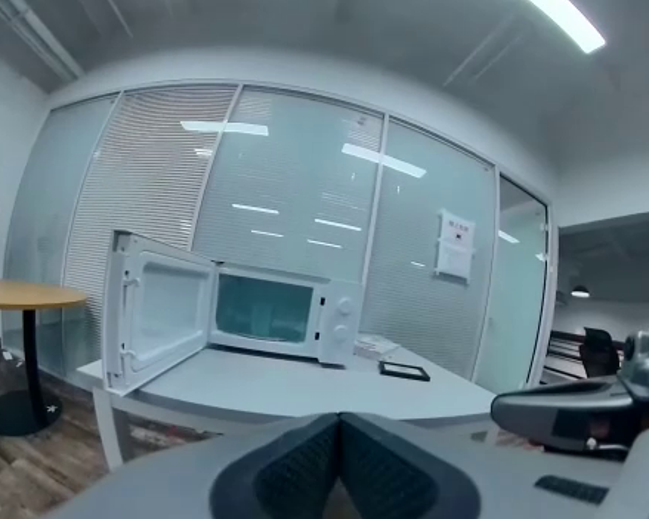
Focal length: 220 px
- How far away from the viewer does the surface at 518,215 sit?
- 178.5cm.
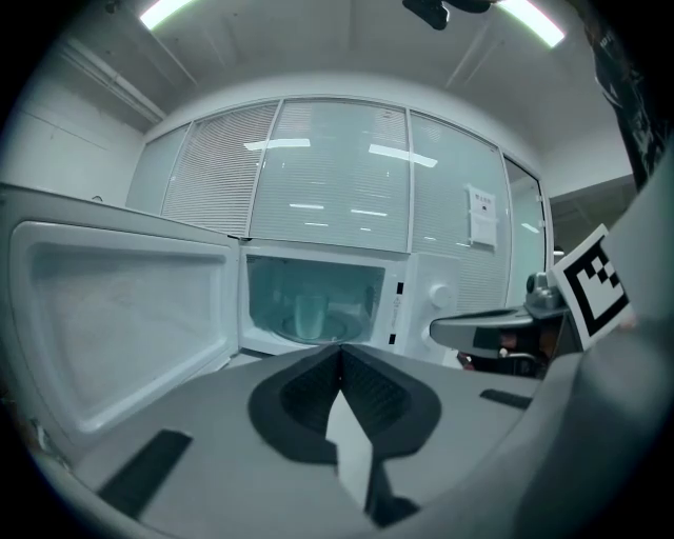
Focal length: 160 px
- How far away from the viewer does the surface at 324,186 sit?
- 96.7cm.
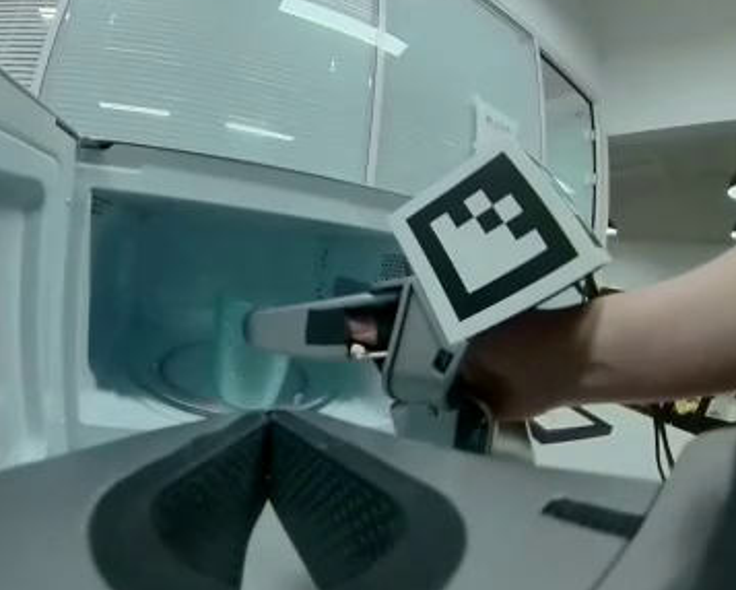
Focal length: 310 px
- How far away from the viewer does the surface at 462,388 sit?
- 15.4cm.
